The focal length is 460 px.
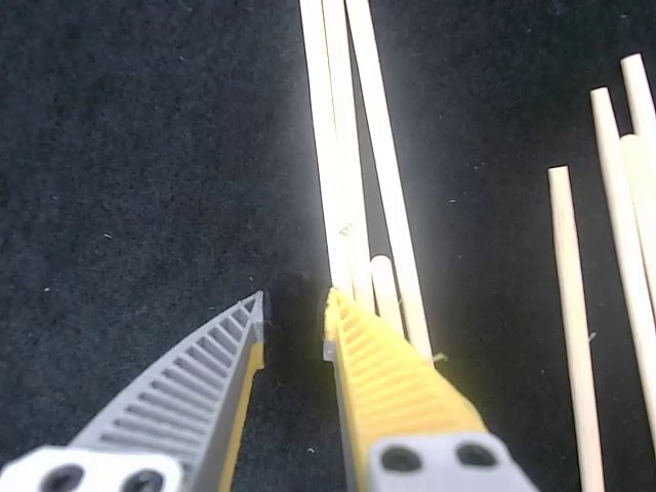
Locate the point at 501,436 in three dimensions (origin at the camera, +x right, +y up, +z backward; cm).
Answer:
(5.3, -5.8, -14.1)

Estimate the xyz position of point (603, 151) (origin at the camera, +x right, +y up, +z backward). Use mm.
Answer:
(82, 28, -139)

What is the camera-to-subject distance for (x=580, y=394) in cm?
14.0

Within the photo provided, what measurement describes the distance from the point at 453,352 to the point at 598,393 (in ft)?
0.15

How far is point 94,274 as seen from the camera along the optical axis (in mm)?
135

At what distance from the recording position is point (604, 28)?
13.8cm

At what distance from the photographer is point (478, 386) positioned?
0.14 metres

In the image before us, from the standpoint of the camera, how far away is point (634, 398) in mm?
143

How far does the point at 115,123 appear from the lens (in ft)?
0.44

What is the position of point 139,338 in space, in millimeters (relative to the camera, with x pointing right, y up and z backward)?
(-55, -27, -137)

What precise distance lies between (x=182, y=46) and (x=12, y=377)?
10.8cm

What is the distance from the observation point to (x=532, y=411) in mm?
142

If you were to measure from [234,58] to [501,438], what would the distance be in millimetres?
138

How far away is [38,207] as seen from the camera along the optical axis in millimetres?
133

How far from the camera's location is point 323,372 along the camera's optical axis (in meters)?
0.14

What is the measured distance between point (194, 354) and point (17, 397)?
70 mm

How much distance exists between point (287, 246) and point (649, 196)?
0.11 metres
